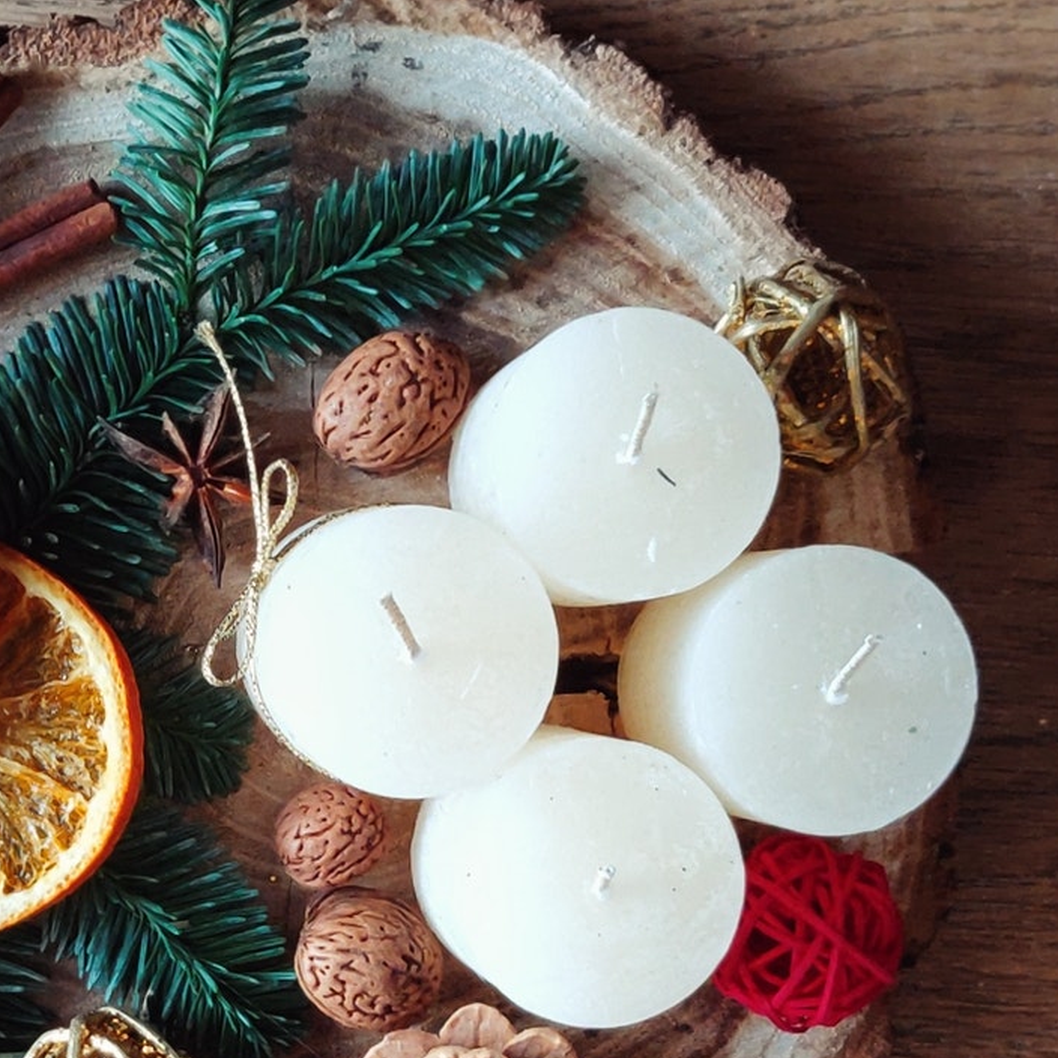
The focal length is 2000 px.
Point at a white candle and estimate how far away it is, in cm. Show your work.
Position in the image: (807, 687)
Endpoints: (619, 671), (977, 702)
Size in the image = √((977 - 619)² + (702 - 671)²) = 359 px
True size ≈ 6.1 cm
Distance = focal length × true size / size in the image = 2000 × 6.1 / 359 = 34.0 cm
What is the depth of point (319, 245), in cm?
36.2
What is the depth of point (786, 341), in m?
0.35
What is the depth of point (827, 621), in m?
0.34
